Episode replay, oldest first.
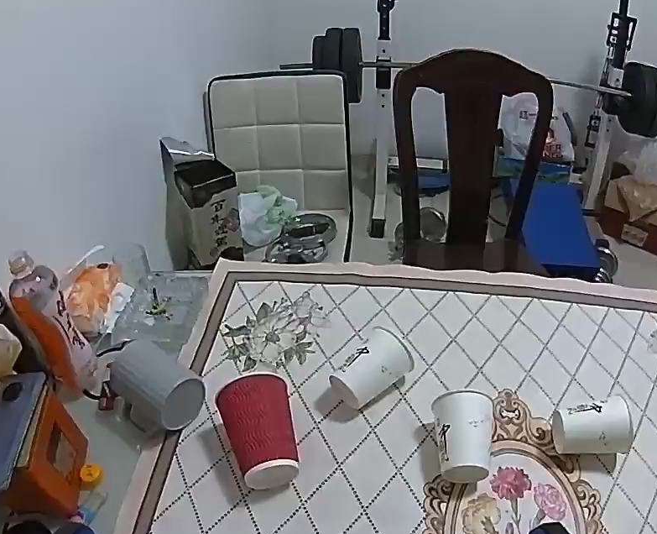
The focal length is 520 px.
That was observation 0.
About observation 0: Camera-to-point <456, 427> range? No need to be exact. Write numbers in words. Fifty-four centimetres.
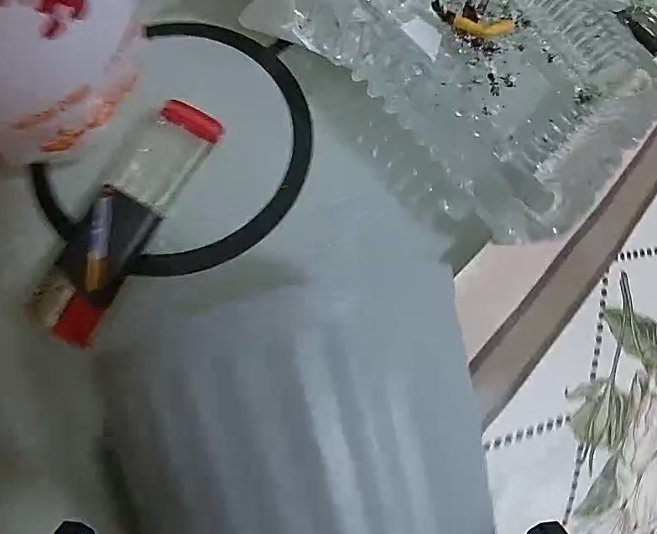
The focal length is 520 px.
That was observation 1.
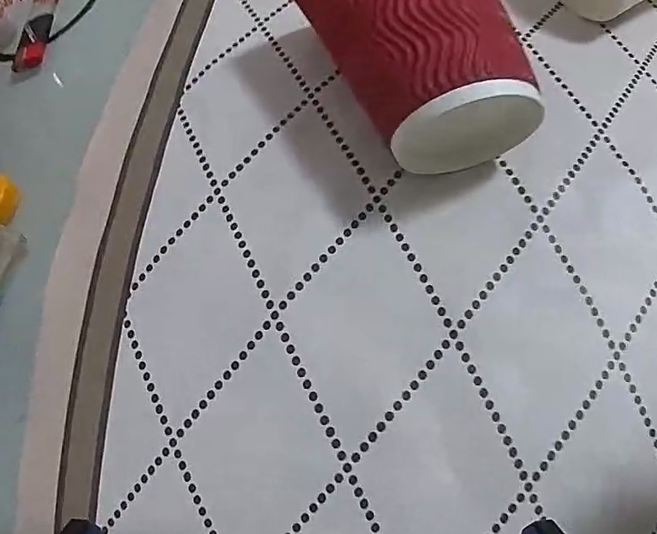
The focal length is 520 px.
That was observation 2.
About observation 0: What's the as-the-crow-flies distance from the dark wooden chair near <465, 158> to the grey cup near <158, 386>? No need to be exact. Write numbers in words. One hundred six centimetres.
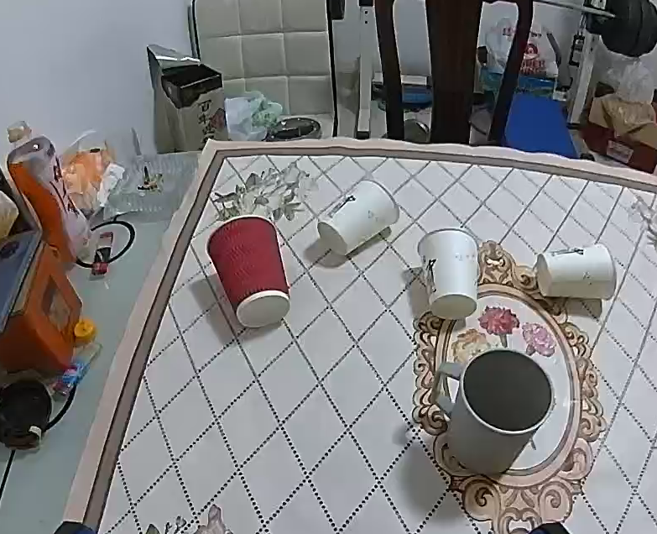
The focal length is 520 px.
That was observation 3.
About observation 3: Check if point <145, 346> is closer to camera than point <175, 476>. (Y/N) N.
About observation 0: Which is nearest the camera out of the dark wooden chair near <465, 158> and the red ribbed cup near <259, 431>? The red ribbed cup.
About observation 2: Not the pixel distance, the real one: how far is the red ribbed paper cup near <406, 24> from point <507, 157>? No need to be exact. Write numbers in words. Eight centimetres.
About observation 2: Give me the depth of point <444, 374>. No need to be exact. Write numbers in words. Nineteen centimetres.
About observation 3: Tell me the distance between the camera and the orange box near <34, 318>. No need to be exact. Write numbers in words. Fifty-one centimetres.
